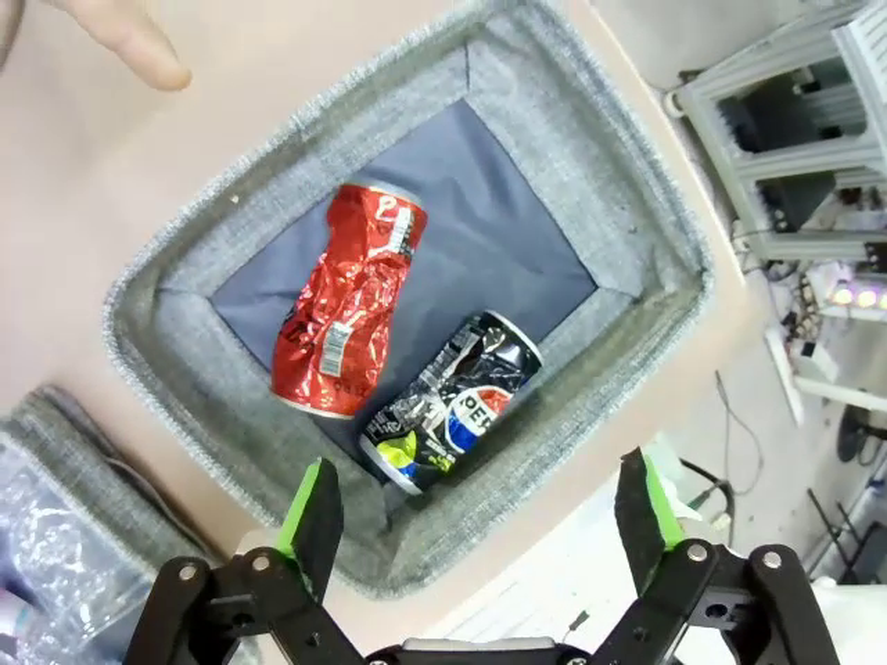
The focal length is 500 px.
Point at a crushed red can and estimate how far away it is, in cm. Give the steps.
Pixel: (330, 352)
Edge pixels: (310, 412), (386, 185)
Span in the image = sqrt((386 - 310)^2 + (412 - 185)^2) = 239 px
Real span ≈ 12.5 cm
Depth = focal length * real span / span in the image = 500 * 12.5 / 239 = 26.2 cm
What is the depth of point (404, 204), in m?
0.253
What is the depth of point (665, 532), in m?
0.099
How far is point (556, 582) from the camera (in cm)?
54.1
